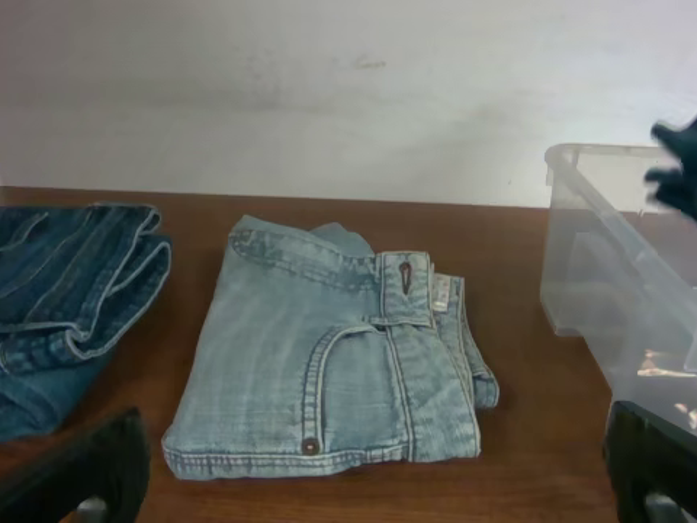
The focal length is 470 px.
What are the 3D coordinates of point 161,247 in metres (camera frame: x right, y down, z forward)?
(-0.159, -0.012, 0.413)

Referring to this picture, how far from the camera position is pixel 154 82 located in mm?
594

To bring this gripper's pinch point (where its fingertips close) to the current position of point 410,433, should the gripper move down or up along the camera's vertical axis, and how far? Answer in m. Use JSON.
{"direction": "down", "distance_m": 0.060}

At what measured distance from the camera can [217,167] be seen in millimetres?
640

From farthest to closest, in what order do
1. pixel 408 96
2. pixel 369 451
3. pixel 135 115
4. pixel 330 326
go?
pixel 135 115
pixel 408 96
pixel 330 326
pixel 369 451

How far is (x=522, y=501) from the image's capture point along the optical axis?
259mm

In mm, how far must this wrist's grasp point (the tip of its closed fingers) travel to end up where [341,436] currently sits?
173

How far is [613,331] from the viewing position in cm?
30.9

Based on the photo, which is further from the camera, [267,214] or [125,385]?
[267,214]

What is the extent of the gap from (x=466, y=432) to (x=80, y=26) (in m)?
0.617

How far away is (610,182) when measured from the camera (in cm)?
38.7

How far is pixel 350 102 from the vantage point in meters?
0.578

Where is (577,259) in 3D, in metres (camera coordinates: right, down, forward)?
(0.173, -0.002, 0.344)

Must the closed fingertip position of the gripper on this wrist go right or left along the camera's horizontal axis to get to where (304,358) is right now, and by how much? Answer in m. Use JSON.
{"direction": "left", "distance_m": 0.033}

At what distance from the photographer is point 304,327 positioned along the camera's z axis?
0.333 meters

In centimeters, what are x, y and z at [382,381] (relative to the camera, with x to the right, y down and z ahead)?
(2.1, 7.2, 28.4)

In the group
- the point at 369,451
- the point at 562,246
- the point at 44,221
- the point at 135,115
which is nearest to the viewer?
the point at 369,451

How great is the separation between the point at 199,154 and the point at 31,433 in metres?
0.415

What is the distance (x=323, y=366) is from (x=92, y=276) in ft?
0.669

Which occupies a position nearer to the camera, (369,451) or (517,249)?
(369,451)

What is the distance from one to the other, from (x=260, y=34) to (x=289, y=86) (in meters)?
0.064

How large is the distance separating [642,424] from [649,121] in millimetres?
595

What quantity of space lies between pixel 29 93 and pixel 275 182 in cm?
32.4

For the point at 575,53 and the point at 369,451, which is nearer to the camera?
the point at 369,451

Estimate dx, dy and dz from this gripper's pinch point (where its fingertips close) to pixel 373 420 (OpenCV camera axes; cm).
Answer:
(0.9, 5.5, 16.7)

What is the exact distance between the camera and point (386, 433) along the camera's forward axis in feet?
0.841

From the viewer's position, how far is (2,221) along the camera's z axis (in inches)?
17.72
